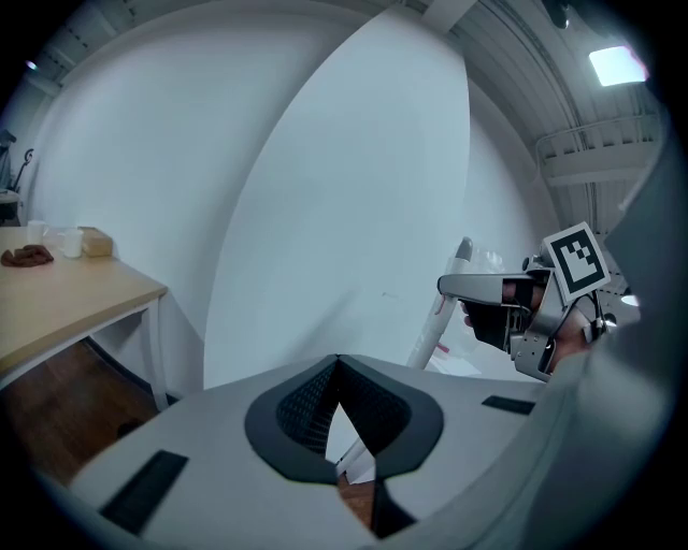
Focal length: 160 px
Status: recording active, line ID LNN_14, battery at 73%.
### Which one is deeper in the image, the surface at (478, 291) or the surface at (455, 337)? Answer in a sentence.
Between the surface at (478, 291) and the surface at (455, 337), the one that lies farther from the camera is the surface at (455, 337).

### Depth check: which is nearer the camera, the point at pixel (439, 317) or the surface at (476, 159)? Answer in a sentence.
Of the point at pixel (439, 317) and the surface at (476, 159), nearest the camera position is the point at pixel (439, 317).

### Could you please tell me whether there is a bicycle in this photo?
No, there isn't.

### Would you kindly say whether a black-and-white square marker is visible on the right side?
Yes, it is.

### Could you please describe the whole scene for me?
This is a wide, fisheye view of an indoor space with large white walls and an exposed ceiling. A light wooden table on the left holds a brown item, white cups and a small tan box, while a gripper's jaws fill the lower foreground. On the right, a second hand-held gripper with a black-and-white marker is near a pale pole-like object.

### I'd like the distance from the camera to the surface at (456, 194). (in centimeters) Answer in a sentence.
The image puts the surface at (456, 194) at a depth of 39.2 cm.

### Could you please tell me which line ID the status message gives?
The line ID given is LNN_14.

### which one is more distant the surface at (450, 149) or the surface at (194, 318)
Answer in a sentence.
Between the surface at (450, 149) and the surface at (194, 318), the one lying at greater depth is the surface at (194, 318).

